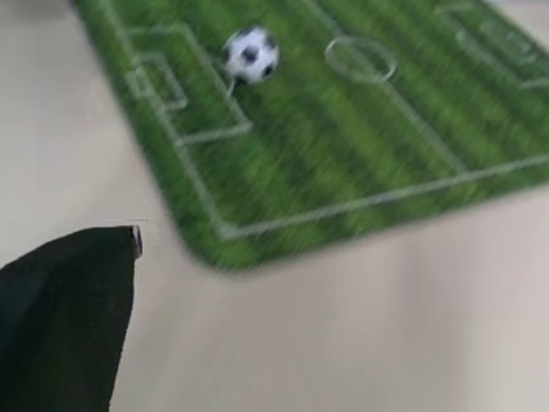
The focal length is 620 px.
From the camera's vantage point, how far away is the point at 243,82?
269 millimetres

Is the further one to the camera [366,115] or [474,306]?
[366,115]

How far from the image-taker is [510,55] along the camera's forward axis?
32.8 centimetres

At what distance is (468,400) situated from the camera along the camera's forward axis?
174mm

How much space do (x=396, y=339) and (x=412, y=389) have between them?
17mm

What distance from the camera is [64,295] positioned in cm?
7.4

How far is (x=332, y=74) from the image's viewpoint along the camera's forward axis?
0.285 m

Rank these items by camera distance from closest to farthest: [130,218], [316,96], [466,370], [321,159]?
1. [466,370]
2. [130,218]
3. [321,159]
4. [316,96]

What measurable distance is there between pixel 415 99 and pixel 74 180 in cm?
15.4

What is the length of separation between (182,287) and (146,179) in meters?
0.049

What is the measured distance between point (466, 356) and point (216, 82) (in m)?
0.153

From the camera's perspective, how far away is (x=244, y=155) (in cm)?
23.5

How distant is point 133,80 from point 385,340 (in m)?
0.149

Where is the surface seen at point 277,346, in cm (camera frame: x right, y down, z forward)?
(0.1, 4.1, 17.9)

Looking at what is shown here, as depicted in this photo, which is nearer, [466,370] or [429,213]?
[466,370]

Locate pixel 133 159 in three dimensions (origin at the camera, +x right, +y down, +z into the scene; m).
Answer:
(-0.050, -0.017, 0.226)

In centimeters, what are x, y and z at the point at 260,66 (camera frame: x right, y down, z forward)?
(-0.6, -5.9, 26.2)

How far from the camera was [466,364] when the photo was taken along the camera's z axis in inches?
7.19

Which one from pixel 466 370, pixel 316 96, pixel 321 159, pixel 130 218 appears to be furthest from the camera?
pixel 316 96

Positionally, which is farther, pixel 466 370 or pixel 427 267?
pixel 427 267

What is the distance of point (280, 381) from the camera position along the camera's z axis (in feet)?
0.562

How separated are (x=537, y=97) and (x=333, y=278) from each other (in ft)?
0.561

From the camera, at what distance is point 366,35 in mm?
317
